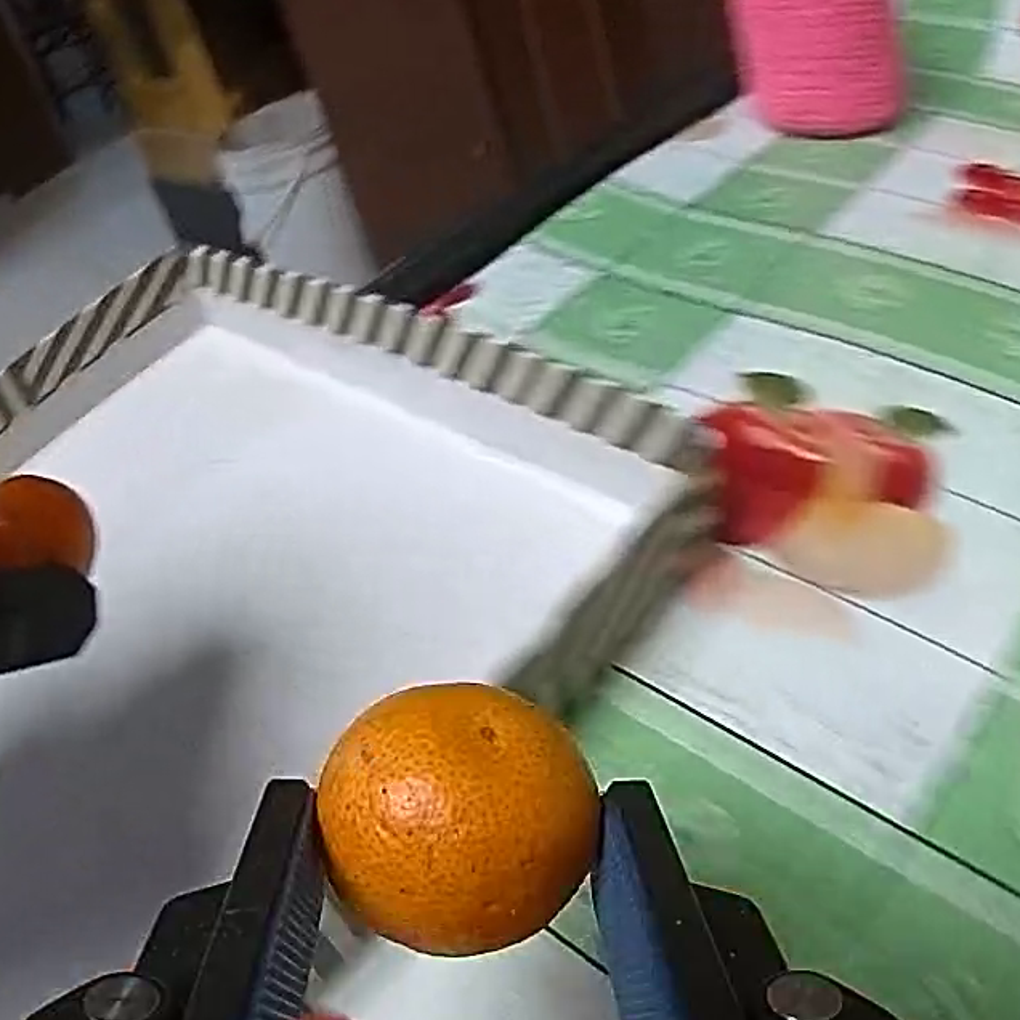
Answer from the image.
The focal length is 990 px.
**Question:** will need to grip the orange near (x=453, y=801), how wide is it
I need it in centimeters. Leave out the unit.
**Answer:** 3

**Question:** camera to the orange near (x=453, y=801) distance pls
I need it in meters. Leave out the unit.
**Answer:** 0.11

